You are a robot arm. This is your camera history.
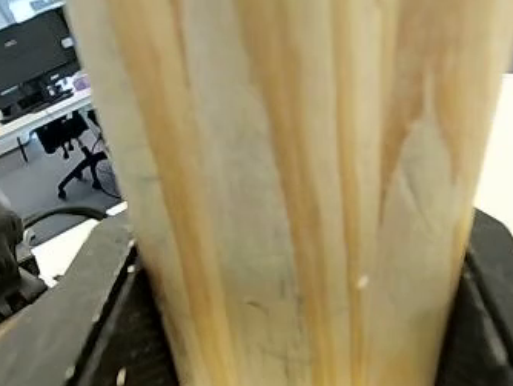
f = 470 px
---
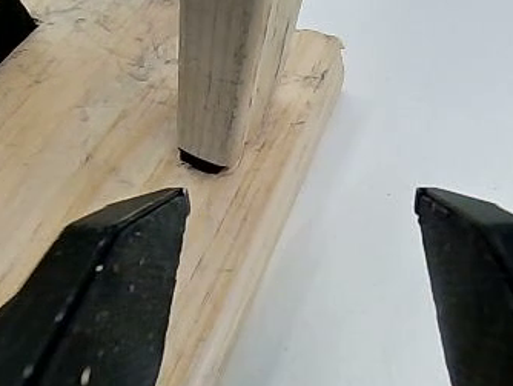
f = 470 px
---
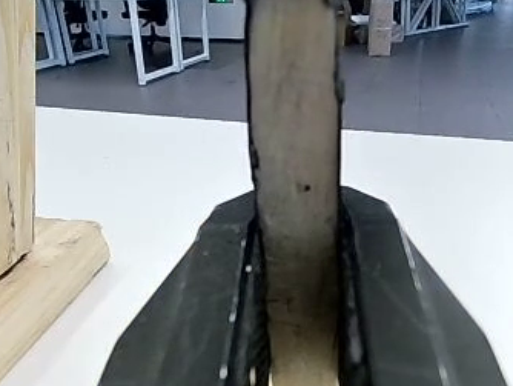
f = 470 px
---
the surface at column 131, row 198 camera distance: 31.3 centimetres
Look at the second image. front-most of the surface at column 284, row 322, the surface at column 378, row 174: The surface at column 284, row 322
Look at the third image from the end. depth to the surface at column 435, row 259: 5.9 centimetres
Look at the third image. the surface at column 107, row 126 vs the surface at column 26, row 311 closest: The surface at column 26, row 311
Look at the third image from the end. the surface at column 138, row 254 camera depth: 7.3 centimetres
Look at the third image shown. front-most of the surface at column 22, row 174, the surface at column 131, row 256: The surface at column 22, row 174
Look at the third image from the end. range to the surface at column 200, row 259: 6.2 centimetres
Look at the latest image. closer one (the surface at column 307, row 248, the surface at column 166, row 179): The surface at column 307, row 248
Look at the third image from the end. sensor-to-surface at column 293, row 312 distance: 6.2 centimetres
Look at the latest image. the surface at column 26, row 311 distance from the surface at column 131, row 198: 12.3 centimetres
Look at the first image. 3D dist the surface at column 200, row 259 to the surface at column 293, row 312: 1.4 centimetres
